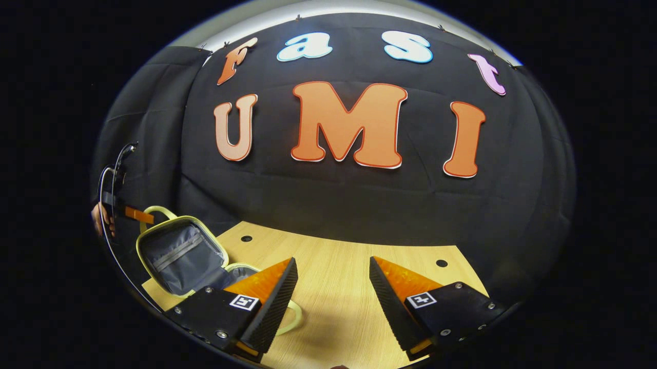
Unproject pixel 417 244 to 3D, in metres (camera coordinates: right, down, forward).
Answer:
(0.358, 0.259, 0.590)

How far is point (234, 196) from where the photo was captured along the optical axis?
0.68m

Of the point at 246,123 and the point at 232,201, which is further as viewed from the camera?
the point at 232,201

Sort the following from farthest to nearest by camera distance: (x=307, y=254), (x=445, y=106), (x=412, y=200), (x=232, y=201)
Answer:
(x=232, y=201) > (x=307, y=254) > (x=412, y=200) > (x=445, y=106)

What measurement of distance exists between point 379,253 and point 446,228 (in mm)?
298

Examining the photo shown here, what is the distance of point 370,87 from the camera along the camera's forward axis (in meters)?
0.39

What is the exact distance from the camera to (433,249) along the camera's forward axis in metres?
0.58

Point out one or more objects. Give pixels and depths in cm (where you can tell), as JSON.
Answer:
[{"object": "suitcase lid", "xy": [179, 253]}, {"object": "table", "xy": [339, 266], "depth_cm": 52.2}]

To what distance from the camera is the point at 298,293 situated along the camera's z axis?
15.34 inches

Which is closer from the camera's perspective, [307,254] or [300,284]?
[300,284]

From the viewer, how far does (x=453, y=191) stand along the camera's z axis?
45.6cm

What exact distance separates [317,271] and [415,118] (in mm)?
624

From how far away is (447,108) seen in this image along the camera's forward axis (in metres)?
0.35

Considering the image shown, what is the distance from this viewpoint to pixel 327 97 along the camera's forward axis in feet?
1.39

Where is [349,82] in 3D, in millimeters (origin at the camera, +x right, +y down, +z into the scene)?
(53, -364, 394)

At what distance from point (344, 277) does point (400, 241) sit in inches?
10.99

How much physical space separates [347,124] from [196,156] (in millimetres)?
782

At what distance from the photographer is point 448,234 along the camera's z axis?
53.2 centimetres
